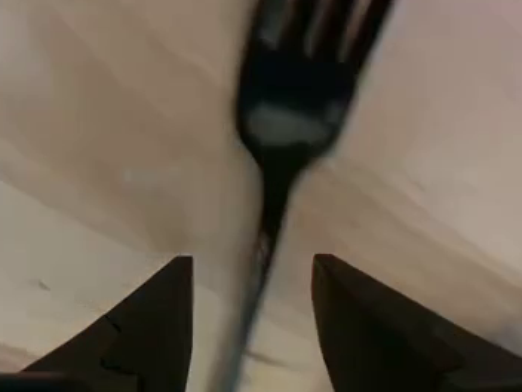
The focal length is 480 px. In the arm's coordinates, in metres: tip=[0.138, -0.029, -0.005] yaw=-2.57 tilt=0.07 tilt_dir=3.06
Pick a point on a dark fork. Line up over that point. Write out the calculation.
Dark fork: at (298, 84)
Where the gripper would land: (257, 266)
Error right in the picture ≈ 0.007 m
Error up in the picture ≈ 0.042 m
Picture right, in the arm's axes = (cos(yaw), sin(yaw)) = (cos(-2.57), sin(-2.57)) = (-0.841, -0.541)
Picture up, in the arm's axes = (-sin(yaw), cos(yaw)) = (0.541, -0.841)
Move = error right × picture right + error up × picture up = 0.007 × (-0.841, -0.541) + 0.042 × (0.541, -0.841) = (0.017, -0.039) m
New position = tip + move = (0.138, -0.029) + (0.017, -0.039) = (0.155, -0.068) m
Distance to move = √(0.017² + (-0.039)²) = 0.043 m
Lined up already (within 0.02 m)? 0.043 ≥ 0.02, so no
